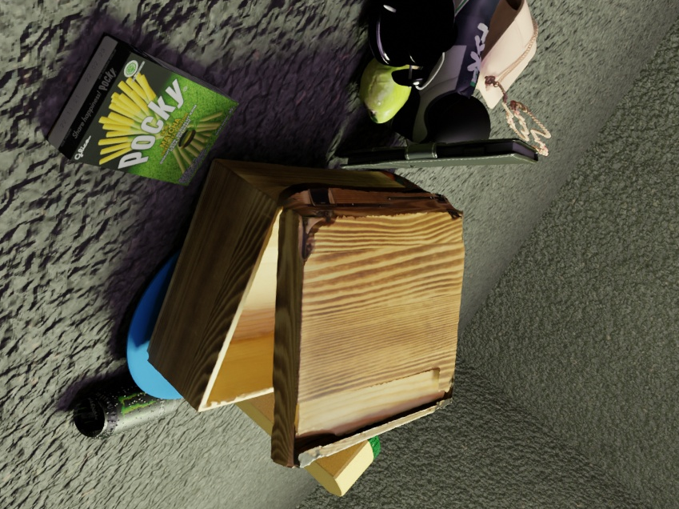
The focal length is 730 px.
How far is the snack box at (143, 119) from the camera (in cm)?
53.5
